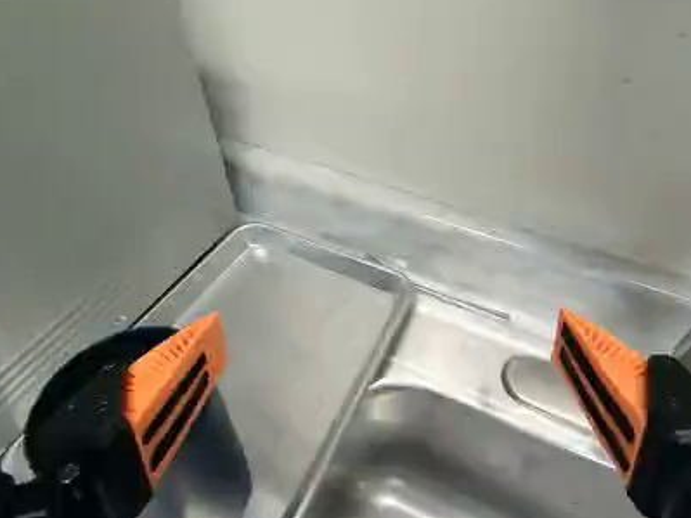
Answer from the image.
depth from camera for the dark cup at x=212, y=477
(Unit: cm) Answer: 28.5
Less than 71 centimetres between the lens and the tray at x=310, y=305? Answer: yes
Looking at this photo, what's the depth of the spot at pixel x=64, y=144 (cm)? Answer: 30.7
